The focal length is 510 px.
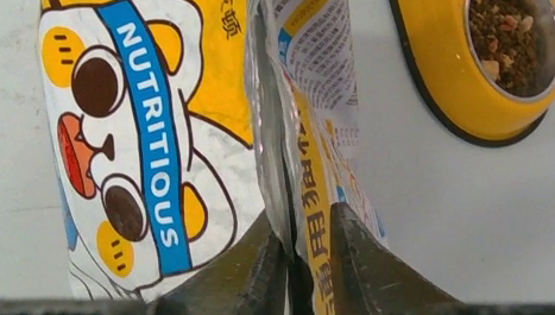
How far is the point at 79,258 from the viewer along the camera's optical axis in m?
0.23

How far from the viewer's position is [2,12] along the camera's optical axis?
0.34m

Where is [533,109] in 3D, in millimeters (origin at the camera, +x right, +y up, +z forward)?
(252, 47, 487)

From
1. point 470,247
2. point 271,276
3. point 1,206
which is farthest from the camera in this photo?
point 470,247

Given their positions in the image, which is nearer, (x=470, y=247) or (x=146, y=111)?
(x=146, y=111)

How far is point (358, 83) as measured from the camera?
45.2cm

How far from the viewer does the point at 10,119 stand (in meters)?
0.34

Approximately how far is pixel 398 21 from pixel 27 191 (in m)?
0.34

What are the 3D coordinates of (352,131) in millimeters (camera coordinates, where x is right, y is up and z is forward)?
(47, 16, 314)

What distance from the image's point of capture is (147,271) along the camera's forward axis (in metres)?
0.19

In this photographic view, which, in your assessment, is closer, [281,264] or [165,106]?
[281,264]

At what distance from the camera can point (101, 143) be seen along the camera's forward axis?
0.639 feet

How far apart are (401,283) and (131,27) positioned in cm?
13.7

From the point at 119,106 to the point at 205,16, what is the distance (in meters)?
0.05

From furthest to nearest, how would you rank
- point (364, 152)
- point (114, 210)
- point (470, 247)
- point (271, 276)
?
1. point (470, 247)
2. point (364, 152)
3. point (114, 210)
4. point (271, 276)

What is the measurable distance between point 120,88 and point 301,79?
0.09m

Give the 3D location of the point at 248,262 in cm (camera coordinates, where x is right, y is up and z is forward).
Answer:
(-0.5, -2.0, 9.9)

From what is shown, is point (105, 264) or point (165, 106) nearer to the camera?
point (165, 106)

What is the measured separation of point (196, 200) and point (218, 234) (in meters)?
0.01

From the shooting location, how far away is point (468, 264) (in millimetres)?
482

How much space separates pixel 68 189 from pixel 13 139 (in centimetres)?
15.5

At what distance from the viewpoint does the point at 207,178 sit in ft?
0.56

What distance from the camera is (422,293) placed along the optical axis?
0.08 m
